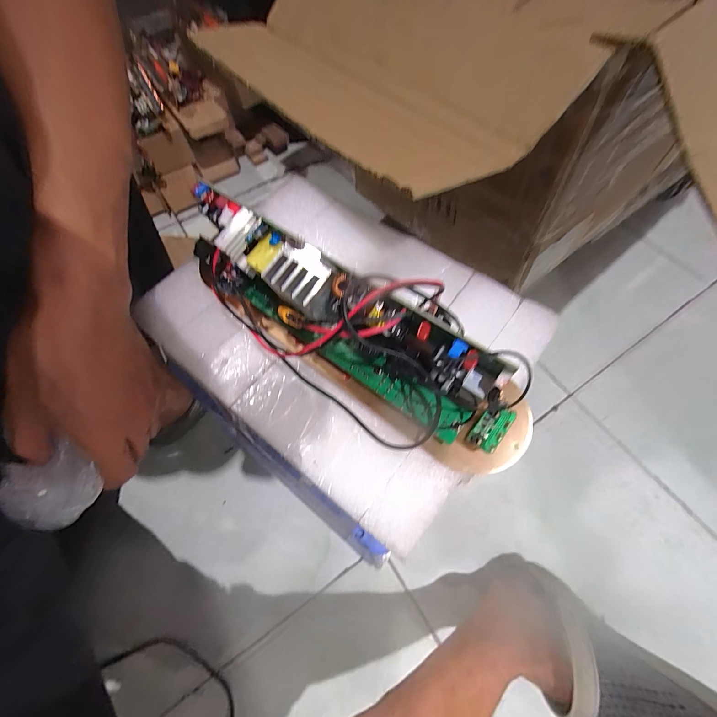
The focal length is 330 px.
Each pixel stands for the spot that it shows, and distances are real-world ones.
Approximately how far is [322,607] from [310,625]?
0.025 metres

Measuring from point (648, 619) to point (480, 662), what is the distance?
28.3 cm

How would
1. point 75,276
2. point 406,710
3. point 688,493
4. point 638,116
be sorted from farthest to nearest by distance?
1. point 688,493
2. point 638,116
3. point 406,710
4. point 75,276

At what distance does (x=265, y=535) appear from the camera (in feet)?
1.631

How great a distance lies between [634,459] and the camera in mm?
519

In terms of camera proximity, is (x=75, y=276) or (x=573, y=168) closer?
(x=75, y=276)

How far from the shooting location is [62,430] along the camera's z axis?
0.203m

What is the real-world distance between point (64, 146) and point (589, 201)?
50.6 cm

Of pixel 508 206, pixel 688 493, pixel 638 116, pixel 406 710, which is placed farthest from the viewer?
pixel 688 493

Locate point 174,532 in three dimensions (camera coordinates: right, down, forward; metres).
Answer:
(-0.274, 0.259, 0.496)

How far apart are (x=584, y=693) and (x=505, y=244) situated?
1.512ft

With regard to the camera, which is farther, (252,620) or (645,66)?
(252,620)

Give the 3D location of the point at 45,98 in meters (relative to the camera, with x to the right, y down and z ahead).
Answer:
(-0.178, -0.147, 0.189)

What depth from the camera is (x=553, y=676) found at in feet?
1.019

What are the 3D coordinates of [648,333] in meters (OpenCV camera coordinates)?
(0.527, -0.046, 0.606)

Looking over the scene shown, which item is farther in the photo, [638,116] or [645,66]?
[638,116]

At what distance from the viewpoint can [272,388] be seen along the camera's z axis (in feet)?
0.818

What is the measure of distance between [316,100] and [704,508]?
31.61 inches

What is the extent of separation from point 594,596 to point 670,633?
91mm

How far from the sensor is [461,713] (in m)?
0.273

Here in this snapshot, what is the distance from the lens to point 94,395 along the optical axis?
7.98 inches

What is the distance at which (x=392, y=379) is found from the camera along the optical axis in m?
0.222

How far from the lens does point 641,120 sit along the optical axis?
330mm
